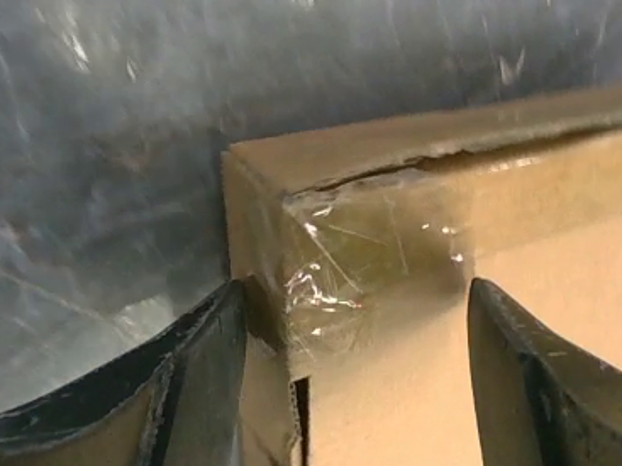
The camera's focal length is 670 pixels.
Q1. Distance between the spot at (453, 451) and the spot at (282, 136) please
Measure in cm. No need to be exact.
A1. 9

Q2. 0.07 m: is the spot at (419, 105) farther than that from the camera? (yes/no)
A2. yes

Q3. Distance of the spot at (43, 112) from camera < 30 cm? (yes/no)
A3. yes

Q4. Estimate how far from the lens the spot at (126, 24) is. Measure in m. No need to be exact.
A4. 0.13

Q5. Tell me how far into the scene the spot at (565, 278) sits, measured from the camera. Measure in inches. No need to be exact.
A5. 7

